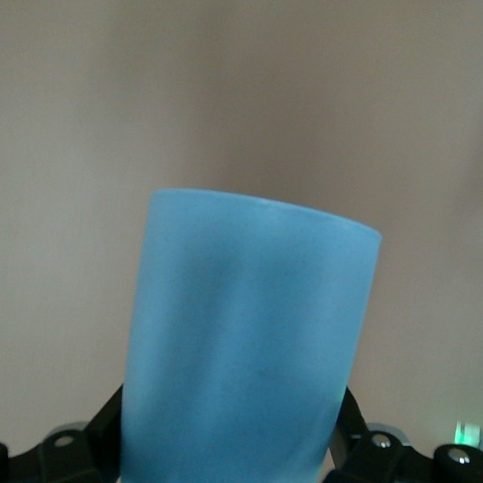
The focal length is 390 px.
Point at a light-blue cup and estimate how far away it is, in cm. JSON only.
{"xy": [253, 289], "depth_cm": 9.8}
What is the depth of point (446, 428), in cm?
55.6
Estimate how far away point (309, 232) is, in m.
0.098
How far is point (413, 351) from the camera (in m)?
0.533
